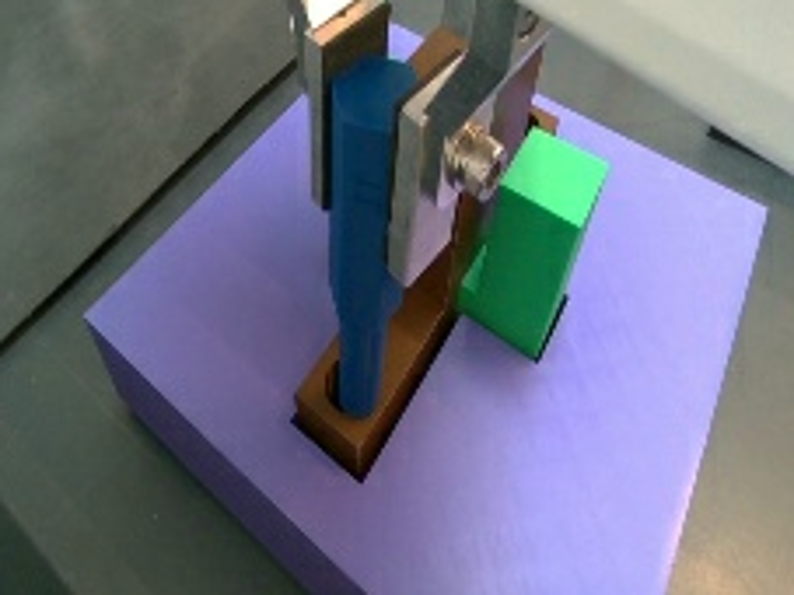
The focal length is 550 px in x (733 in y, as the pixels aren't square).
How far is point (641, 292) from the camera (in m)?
0.238
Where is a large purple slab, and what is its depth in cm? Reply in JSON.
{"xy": [508, 558], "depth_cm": 18.4}
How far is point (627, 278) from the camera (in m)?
0.243
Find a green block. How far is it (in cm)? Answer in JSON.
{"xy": [515, 285], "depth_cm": 20.9}
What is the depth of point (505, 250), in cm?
20.4
